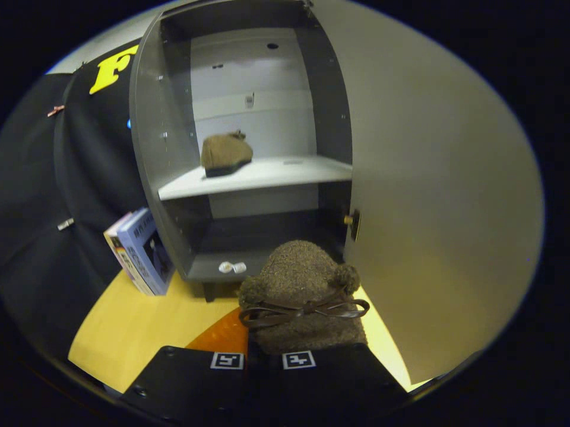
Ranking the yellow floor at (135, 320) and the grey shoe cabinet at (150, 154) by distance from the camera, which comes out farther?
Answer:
The yellow floor is the farther one.
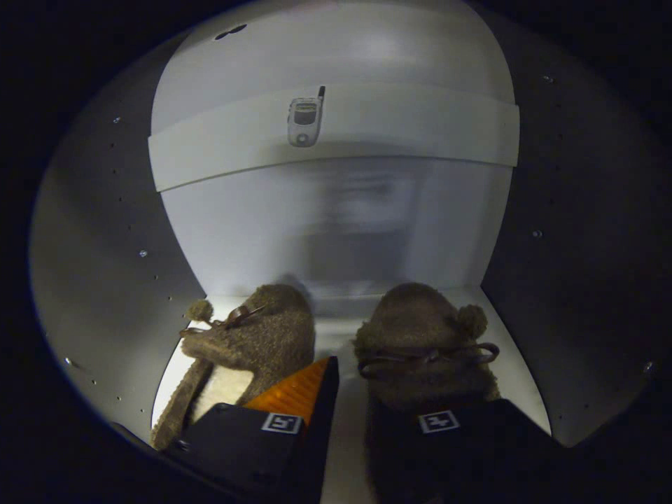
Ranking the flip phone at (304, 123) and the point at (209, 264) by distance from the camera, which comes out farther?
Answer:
The point at (209, 264) is the farther one.
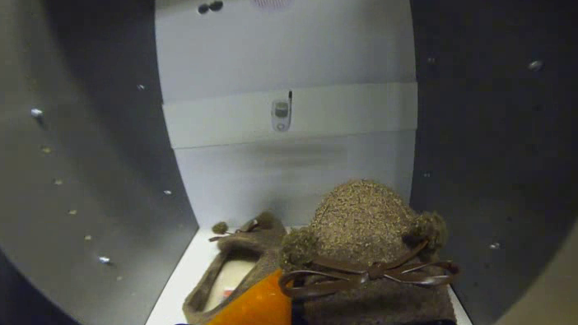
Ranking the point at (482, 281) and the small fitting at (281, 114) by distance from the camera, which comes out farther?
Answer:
The small fitting at (281, 114) is the farther one.
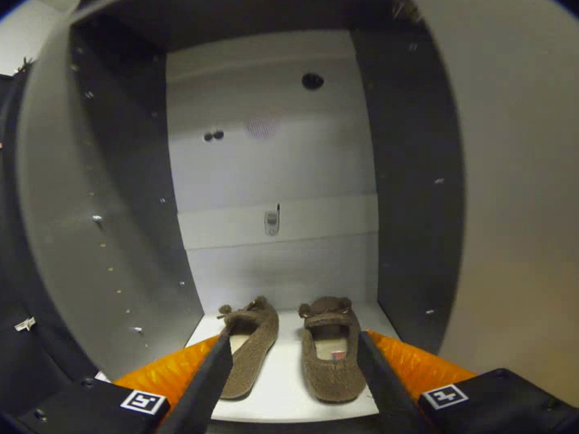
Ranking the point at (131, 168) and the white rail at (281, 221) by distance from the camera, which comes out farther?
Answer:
The white rail at (281, 221) is the farther one.
